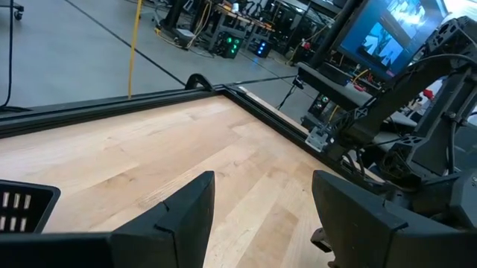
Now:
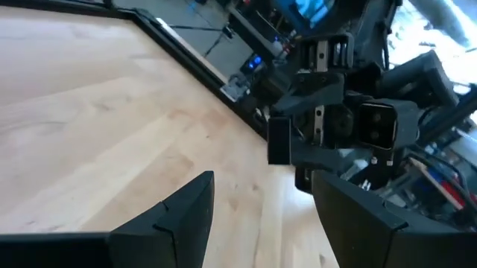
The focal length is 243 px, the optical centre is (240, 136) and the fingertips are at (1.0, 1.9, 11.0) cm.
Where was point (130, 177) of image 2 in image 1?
[251, 234]
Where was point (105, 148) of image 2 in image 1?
[229, 210]
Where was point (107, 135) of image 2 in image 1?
[228, 198]
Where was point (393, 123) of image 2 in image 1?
out of view
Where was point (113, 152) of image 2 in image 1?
[235, 212]
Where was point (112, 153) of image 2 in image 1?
[235, 214]
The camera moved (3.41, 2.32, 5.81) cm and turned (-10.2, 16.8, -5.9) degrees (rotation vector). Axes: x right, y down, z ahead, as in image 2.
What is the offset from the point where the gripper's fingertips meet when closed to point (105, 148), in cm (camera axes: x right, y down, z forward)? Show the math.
Same point in image 1: (229, 210)
Lens distortion: small
With the camera's turn undone = (229, 210) rotated by (10.2, -16.8, 5.9) degrees = (151, 162)
Disparity in x = 151 - 105 = 46 px
Pixels from centre = 151 - 240 = -89 px
Depth = (focal length · move right - pixels from centre · move ahead) / disparity = (243 · 3.41 - (-89) · 5.81) / 46 = (828.63 - (-517.09)) / 46 = 1345.72 / 46 = 29.3 cm
Right of the camera ≈ -16.5 cm
Down from the camera ≈ 1.5 cm
From the fingertips = (right, down, depth) - fingertips = (-16.5, 1.5, 29.3) - (1.0, 1.9, 11.0) = (-17.5, -0.4, 18.3) cm
Would closing now pinch that exact spot? no
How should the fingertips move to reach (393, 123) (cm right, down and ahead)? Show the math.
Same point in image 1: out of view, so can't triangulate
Depth by eye ≈ 22.7 cm
Right of the camera ≈ 14.5 cm
Down from the camera ≈ -1.2 cm
From the fingertips = (right, down, depth) - fingertips = (14.5, -1.2, 22.7) - (1.0, 1.9, 11.0) = (13.5, -3.1, 11.7) cm
Would closing now pinch that exact spot? no
